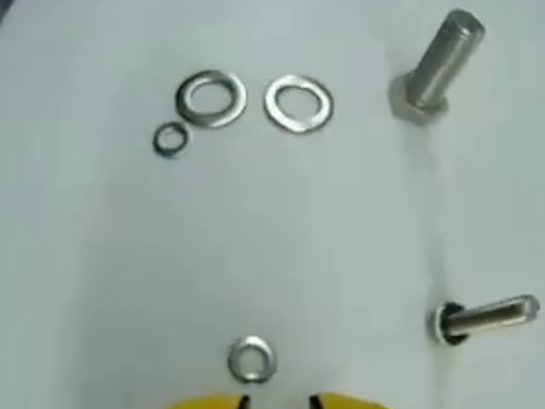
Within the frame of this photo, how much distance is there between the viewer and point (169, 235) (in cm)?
16.1

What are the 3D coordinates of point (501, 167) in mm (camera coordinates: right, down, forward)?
(130, -22, 193)

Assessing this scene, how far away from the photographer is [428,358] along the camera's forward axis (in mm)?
152

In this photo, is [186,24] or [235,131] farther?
[186,24]

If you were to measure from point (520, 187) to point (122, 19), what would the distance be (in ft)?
0.838

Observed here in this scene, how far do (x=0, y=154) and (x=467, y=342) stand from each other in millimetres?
250

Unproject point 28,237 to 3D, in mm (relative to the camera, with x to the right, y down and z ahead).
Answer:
(-113, 14, 154)

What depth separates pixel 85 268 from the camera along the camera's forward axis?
5.99 inches

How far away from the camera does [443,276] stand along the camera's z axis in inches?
6.54

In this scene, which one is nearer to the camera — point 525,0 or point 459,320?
point 459,320

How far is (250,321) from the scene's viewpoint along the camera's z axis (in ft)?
0.497

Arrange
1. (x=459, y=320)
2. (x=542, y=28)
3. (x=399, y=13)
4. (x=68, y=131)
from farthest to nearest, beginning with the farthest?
(x=542, y=28) > (x=399, y=13) > (x=68, y=131) > (x=459, y=320)

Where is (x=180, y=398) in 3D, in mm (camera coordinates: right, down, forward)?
(-36, 76, 137)

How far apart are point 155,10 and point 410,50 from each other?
0.522 feet

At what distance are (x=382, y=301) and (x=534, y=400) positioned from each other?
0.104 meters

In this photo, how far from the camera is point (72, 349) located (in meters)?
0.139

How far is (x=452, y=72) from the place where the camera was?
16.2cm

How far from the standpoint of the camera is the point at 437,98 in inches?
7.12

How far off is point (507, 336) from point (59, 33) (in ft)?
1.001

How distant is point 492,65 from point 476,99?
4.5 cm

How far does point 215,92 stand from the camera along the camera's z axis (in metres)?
0.191

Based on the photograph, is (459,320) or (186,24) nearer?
(459,320)

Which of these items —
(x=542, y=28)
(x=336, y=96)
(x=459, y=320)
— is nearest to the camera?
(x=459, y=320)
